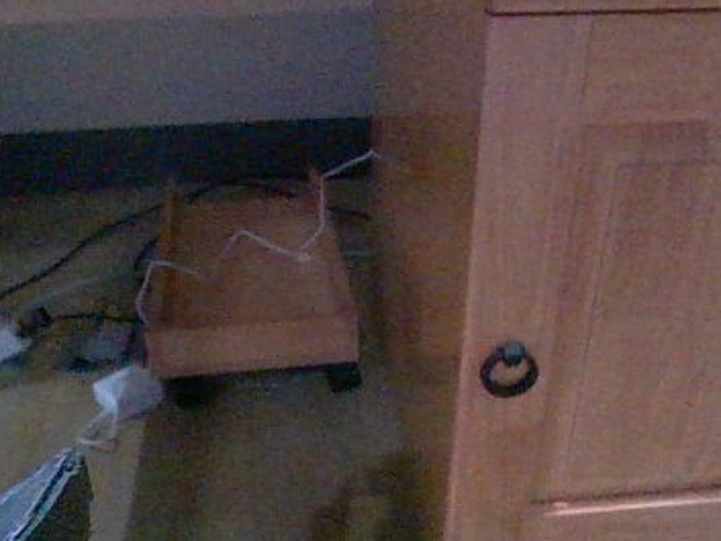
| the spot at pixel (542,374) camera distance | 58.1 cm |
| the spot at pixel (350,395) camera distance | 107.3 cm |
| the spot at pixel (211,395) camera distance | 107.5 cm |
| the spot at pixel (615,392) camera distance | 59.5 cm |
